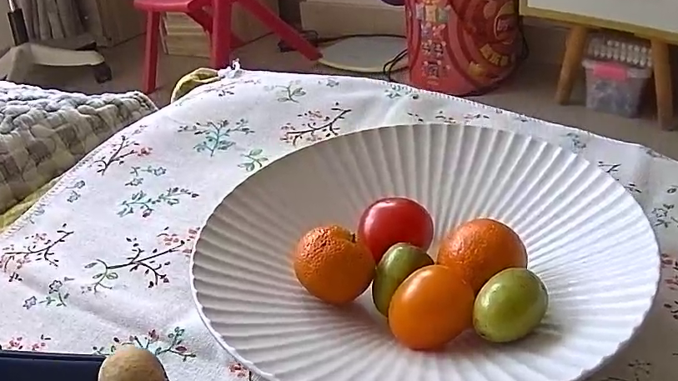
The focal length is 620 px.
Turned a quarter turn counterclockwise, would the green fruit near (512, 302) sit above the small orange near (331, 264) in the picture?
Yes.
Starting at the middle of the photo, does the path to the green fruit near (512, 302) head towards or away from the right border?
Towards.
